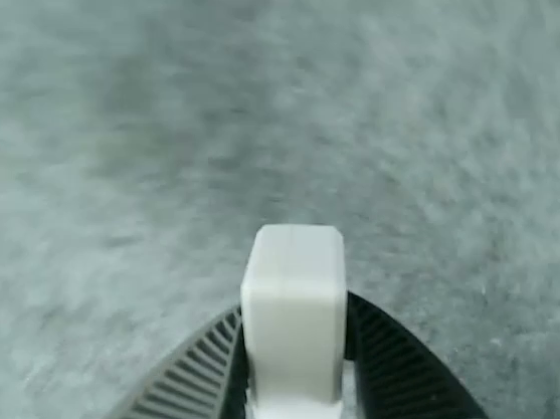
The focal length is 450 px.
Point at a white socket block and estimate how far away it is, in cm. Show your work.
Location: (295, 290)
Endpoints: (244, 336), (344, 336)
Size in the image = 344 − 244 = 100 px
Physical size ≈ 2.3 cm
Depth = focal length × physical size / size in the image = 450 × 2.3 / 100 = 10.3 cm
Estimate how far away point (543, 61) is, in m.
0.152
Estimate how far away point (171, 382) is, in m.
0.091
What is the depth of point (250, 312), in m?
0.101
